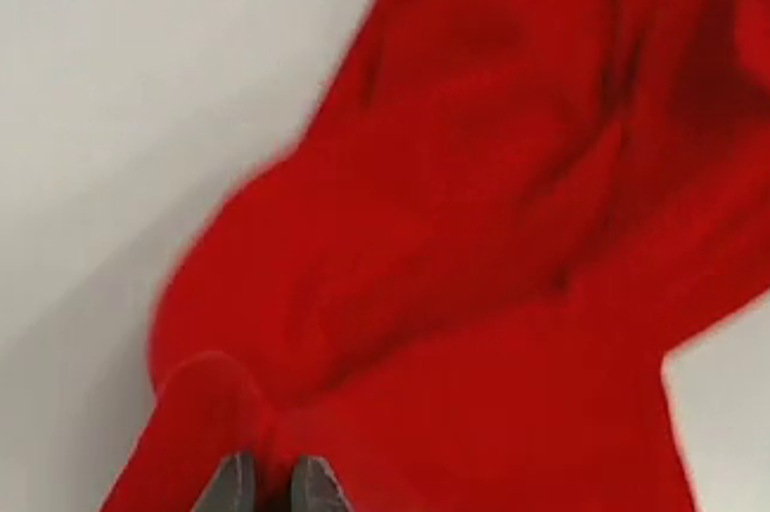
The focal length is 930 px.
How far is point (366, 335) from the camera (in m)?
0.39
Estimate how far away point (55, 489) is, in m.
0.39
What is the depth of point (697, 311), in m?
0.42
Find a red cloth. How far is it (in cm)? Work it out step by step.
Position in the image: (598, 124)
Edges: (277, 162), (673, 439)
Size in the image = √((673 - 277)² + (439 - 162)²) = 483 px
Physical size ≈ 21.3 cm
Depth = focal length × physical size / size in the image = 930 × 21.3 / 483 = 41.0 cm
